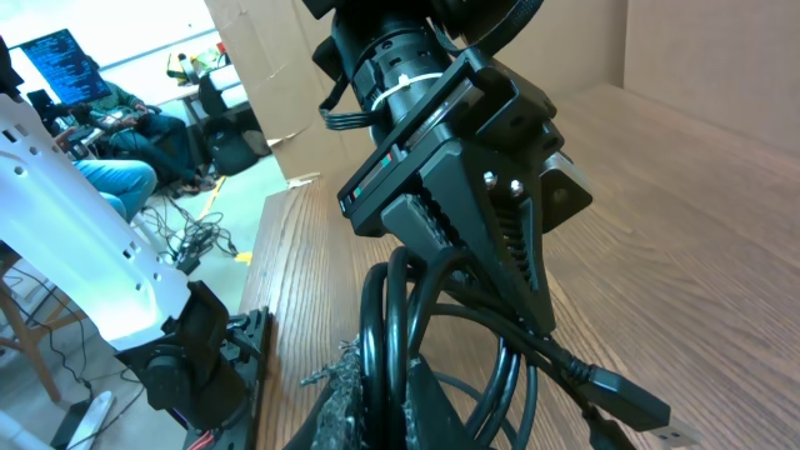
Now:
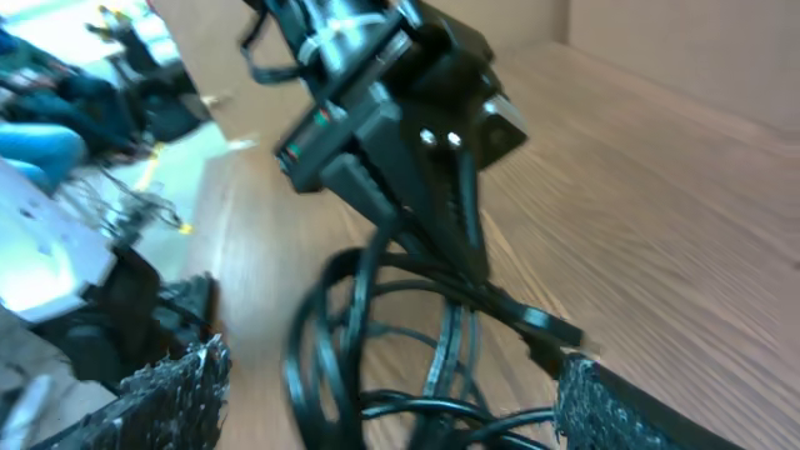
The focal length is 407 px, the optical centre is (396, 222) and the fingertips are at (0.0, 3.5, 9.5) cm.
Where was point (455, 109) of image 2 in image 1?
[517, 156]
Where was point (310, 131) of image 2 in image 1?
[374, 175]
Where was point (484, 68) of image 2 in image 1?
[545, 118]
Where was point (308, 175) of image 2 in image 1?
[368, 217]
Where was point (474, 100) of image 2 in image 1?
[535, 149]
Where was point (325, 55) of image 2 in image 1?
[392, 106]
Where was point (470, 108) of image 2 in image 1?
[531, 156]
